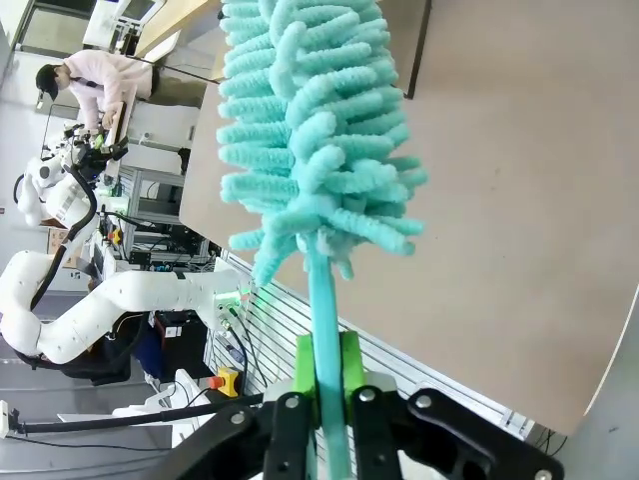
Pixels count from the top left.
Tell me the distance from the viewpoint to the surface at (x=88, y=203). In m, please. 0.864 m
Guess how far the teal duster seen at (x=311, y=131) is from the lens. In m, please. 0.106 m
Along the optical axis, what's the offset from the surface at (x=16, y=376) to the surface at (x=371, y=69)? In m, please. -2.771 m
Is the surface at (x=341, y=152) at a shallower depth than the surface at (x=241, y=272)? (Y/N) Y
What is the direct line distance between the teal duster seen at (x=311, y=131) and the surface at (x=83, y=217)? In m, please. 0.968 m
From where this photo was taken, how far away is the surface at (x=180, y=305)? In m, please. 0.934 m
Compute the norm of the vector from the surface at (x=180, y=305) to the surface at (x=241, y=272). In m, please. 0.210 m
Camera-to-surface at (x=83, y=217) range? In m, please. 0.848 m
